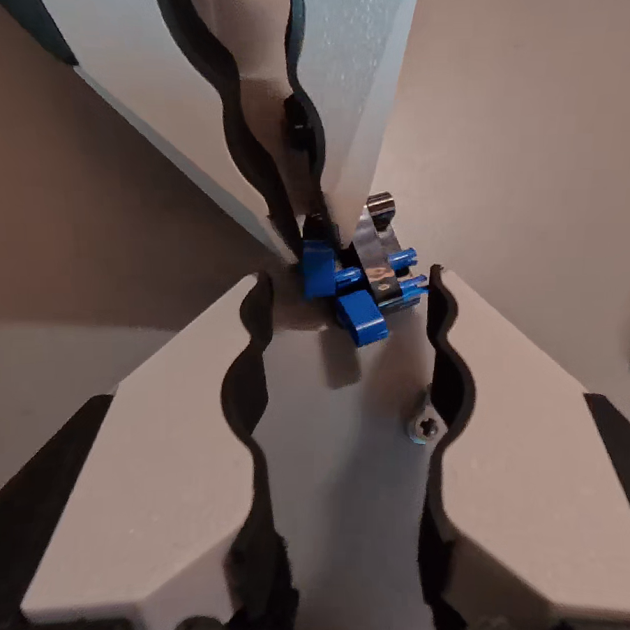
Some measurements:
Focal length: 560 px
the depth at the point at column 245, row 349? 10.3 cm.
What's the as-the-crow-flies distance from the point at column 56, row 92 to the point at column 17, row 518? 13.2 cm.
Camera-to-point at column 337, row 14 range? 10.0 cm.
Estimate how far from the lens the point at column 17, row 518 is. 7.3 cm.
